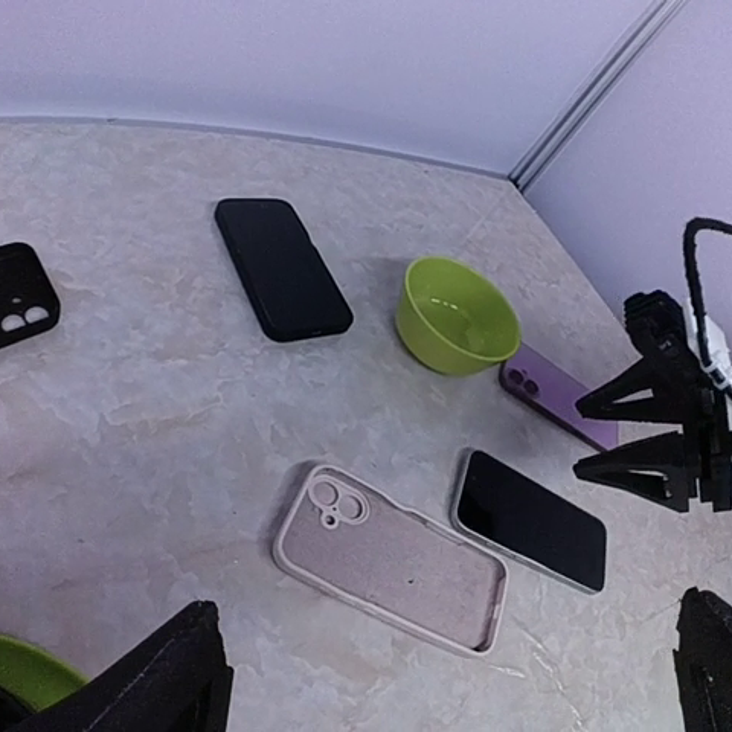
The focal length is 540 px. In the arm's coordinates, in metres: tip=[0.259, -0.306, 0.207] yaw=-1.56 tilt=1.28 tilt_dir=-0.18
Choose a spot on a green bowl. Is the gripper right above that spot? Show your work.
Green bowl: at (458, 324)
Going straight down, the gripper lands at: (234, 710)
Error right in the image ~ 0.128 m
Error up in the image ~ 0.336 m
Image right, in the arm's axes = (cos(yaw), sin(yaw)) = (cos(-1.56), sin(-1.56)) = (0.011, -1.000)
Image up, in the arm's axes = (-sin(yaw), cos(yaw)) = (1.000, 0.011)
Move = error right * image right + error up * image up = 0.128 * (0.011, -1.000) + 0.336 * (1.000, 0.011) = (0.337, -0.124) m
Goal = tip + move = (0.259, -0.306) + (0.337, -0.124) = (0.596, -0.430) m
Length of the move = sqrt(0.337**2 + (-0.124)**2) = 0.359 m
Lined up (within 0.02 m)? 0.359 >= 0.02, so no
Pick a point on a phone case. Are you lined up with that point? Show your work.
Phone case: at (366, 549)
Going straight down, the gripper lands at: (234, 710)
Error right in the image ~ 0.065 m
Error up in the image ~ 0.111 m
Image right, in the arm's axes = (cos(yaw), sin(yaw)) = (cos(-1.56), sin(-1.56)) = (0.011, -1.000)
Image up, in the arm's axes = (-sin(yaw), cos(yaw)) = (1.000, 0.011)
Move = error right * image right + error up * image up = 0.065 * (0.011, -1.000) + 0.111 * (1.000, 0.011) = (0.112, -0.064) m
Goal = tip + move = (0.259, -0.306) + (0.112, -0.064) = (0.371, -0.370) m
Length of the move = sqrt(0.112**2 + (-0.064)**2) = 0.129 m
Lined up (within 0.02 m)? 0.129 >= 0.02, so no
